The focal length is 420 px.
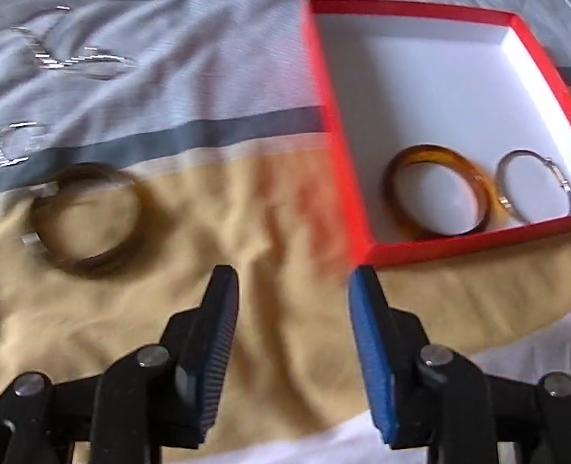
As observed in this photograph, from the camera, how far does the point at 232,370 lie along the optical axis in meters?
0.19

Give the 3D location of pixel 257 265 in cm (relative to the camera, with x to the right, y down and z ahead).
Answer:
(-1.5, 1.8, 22.3)

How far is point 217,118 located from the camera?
0.27 meters

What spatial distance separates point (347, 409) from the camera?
0.635 feet

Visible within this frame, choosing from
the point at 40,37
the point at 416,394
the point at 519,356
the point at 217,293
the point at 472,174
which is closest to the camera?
the point at 416,394

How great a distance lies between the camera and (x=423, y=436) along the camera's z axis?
0.07 m

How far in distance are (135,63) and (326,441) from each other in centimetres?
28.8

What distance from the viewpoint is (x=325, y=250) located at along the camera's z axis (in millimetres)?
237

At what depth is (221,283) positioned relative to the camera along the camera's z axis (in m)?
0.11

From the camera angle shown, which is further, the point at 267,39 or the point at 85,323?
the point at 267,39

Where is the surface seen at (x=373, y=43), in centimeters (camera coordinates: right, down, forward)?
(7.4, -15.6, 32.1)

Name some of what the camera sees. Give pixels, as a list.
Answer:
- dark bangle (92, 221)

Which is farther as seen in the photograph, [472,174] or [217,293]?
[472,174]

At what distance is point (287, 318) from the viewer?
0.712 feet

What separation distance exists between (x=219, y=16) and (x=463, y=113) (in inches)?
8.70

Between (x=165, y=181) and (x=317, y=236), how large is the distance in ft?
0.32

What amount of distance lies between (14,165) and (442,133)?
0.987ft

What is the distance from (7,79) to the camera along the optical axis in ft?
0.89
